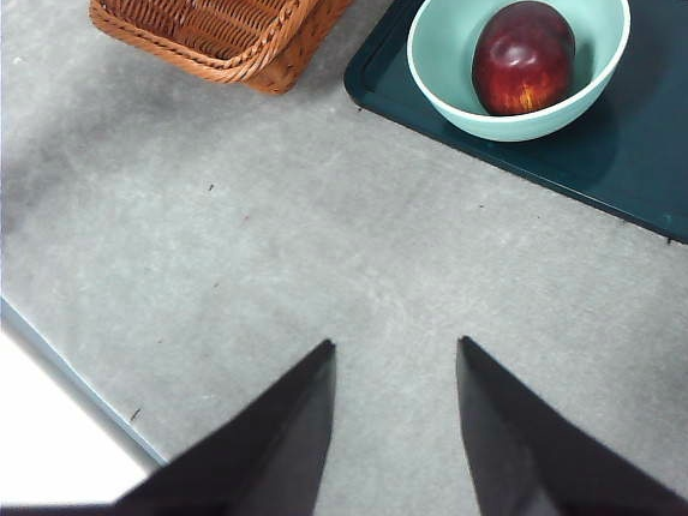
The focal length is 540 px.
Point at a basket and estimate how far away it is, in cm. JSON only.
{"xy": [225, 24], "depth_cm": 44.4}
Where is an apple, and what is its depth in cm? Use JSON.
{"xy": [524, 48], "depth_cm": 29.2}
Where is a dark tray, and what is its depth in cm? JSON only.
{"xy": [668, 153], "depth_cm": 30.6}
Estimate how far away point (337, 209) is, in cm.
35.5
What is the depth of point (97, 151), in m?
0.440
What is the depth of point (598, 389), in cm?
27.2
